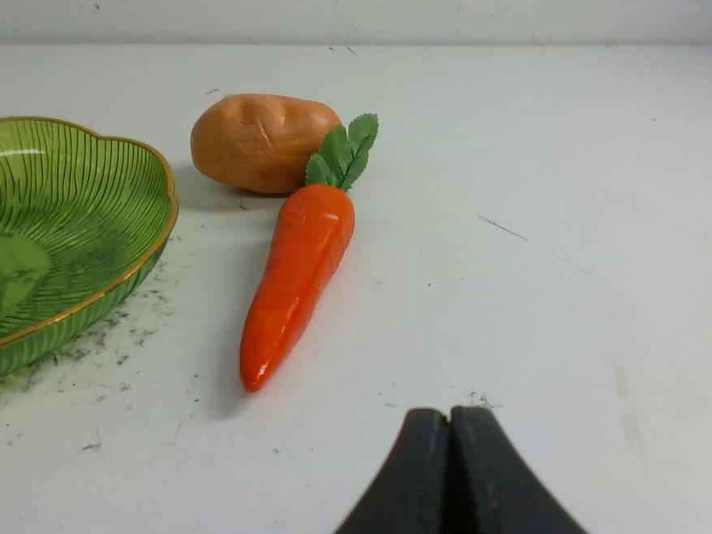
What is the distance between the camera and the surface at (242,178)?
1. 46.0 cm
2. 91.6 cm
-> 1
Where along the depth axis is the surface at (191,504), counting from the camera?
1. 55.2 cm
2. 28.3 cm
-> 2
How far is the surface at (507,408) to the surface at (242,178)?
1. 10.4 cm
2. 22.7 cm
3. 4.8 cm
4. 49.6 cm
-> 2
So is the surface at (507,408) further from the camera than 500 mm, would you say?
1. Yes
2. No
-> 2
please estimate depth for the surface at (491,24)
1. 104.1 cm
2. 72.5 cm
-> 2
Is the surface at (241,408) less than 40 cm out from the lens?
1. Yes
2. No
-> 1
